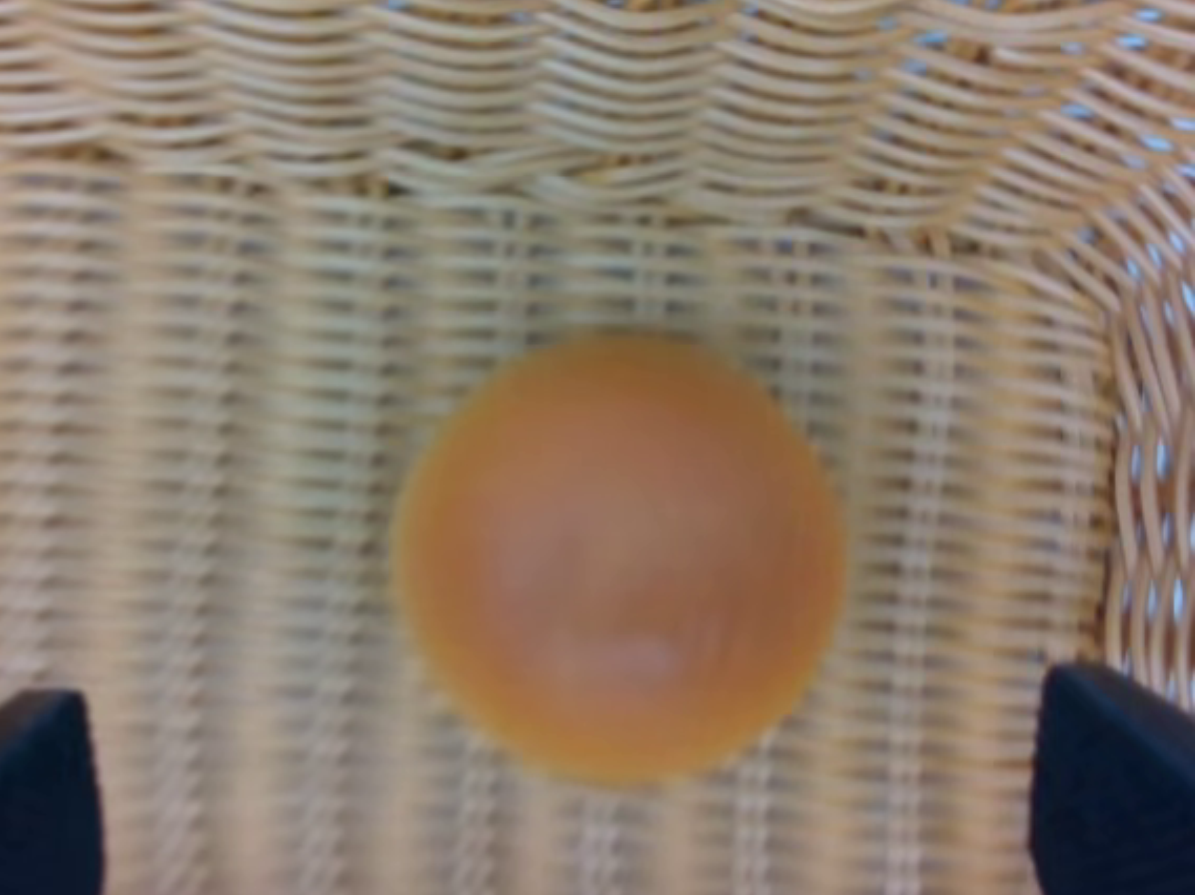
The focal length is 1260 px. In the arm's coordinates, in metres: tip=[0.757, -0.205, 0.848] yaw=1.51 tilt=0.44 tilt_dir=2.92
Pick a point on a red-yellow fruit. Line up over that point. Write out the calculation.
Red-yellow fruit: pixel (618, 553)
Where the gripper would land: (520, 652)
Error right in the picture ≈ 0.013 m
Error up in the picture ≈ 0.015 m
Picture right, in the arm's axes = (cos(yaw), sin(yaw)) = (cos(1.51), sin(1.51)) = (0.061, 0.998)
Picture up, in the arm's axes = (-sin(yaw), cos(yaw)) = (-0.998, 0.061)
Move = error right × picture right + error up × picture up = 0.013 × (0.061, 0.998) + 0.015 × (-0.998, 0.061) = (-0.014, 0.014) m
Target = tip + move = (0.757, -0.205) + (-0.014, 0.014) = (0.743, -0.191) m
Length of the move = √((-0.014)² + 0.014²) = 0.01980 m
Already lined up (within 0.02 m)? 0.01980 < 0.02, so yes
